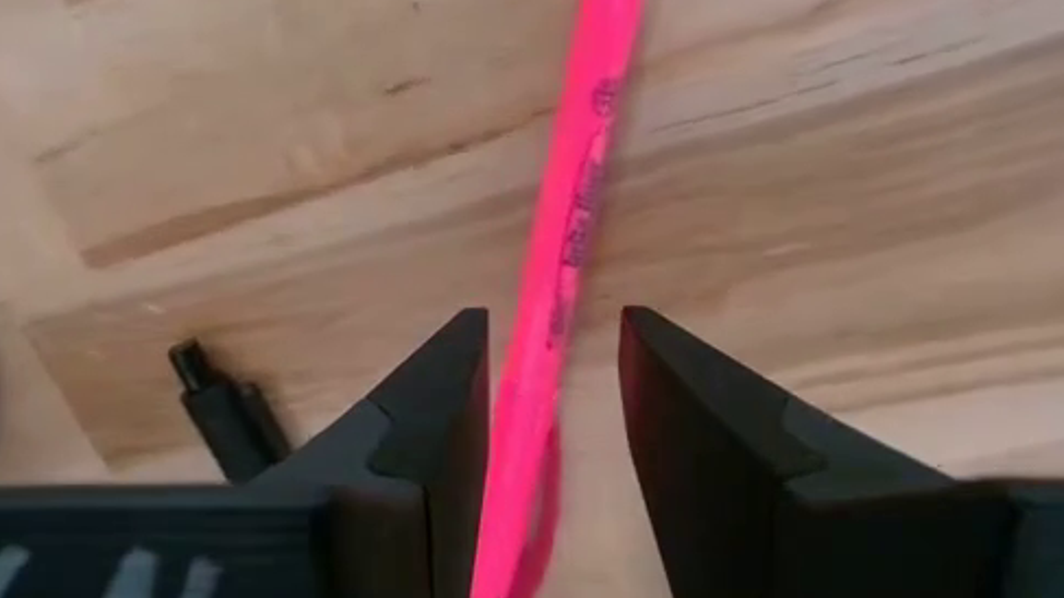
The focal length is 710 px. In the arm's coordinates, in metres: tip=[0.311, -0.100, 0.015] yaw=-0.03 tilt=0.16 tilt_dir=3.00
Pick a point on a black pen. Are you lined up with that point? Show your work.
Black pen: at (226, 411)
Going straight down, the gripper lands at: (571, 291)
Error right in the image ≈ -0.068 m
Error up in the image ≈ -0.032 m
Image right, in the arm's axes = (cos(yaw), sin(yaw)) = (cos(-0.03), sin(-0.03)) = (1.000, -0.030)
Image up, in the arm's axes = (-sin(yaw), cos(yaw)) = (0.030, 1.000)
Move = error right · image right + error up · image up = -0.068 · (1.000, -0.030) + (-0.032) · (0.030, 1.000) = (-0.069, -0.030) m
Target = tip + move = (0.311, -0.100) + (-0.069, -0.030) = (0.242, -0.130) m
Distance to move = √((-0.069)² + (-0.030)²) = 0.075 m
Lined up (within 0.02 m)? 0.075 ≥ 0.02, so no
